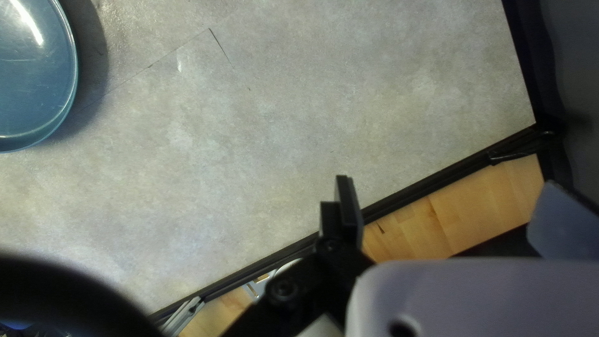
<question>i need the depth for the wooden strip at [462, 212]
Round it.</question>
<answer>Roughly 48 centimetres.</answer>
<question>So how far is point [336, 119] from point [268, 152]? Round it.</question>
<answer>Just about 10 centimetres.</answer>
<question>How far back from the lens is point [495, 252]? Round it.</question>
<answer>Looks like 49 centimetres.</answer>
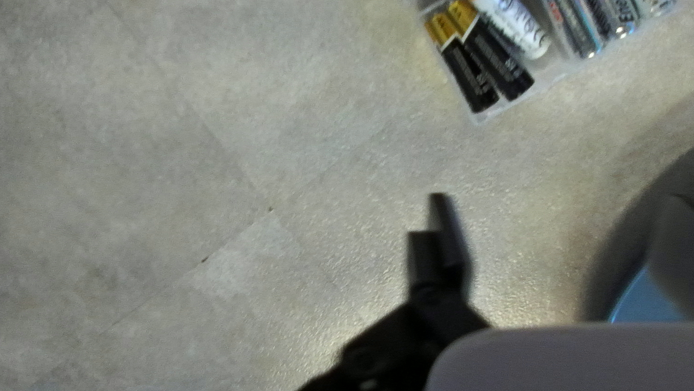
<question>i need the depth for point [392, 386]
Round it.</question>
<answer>Roughly 10 centimetres.</answer>
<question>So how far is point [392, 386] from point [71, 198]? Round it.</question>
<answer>Just about 26 centimetres.</answer>
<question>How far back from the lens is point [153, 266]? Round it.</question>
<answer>Looks like 29 centimetres.</answer>
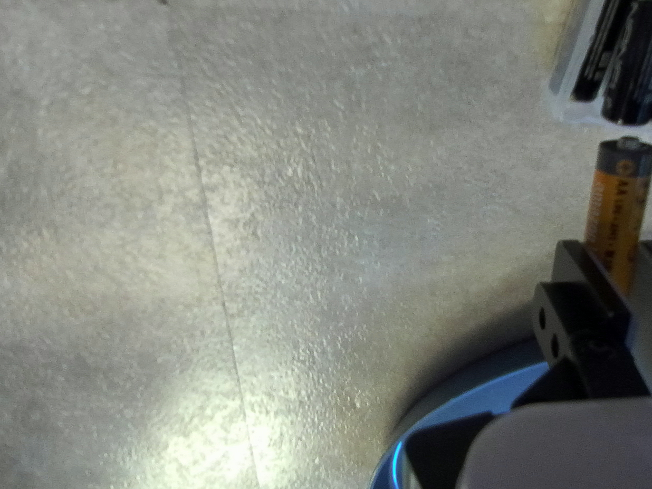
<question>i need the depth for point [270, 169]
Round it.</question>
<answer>Roughly 20 centimetres.</answer>
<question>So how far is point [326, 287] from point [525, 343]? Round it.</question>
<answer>Just about 10 centimetres.</answer>
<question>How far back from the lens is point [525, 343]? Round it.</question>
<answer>Looks like 24 centimetres.</answer>
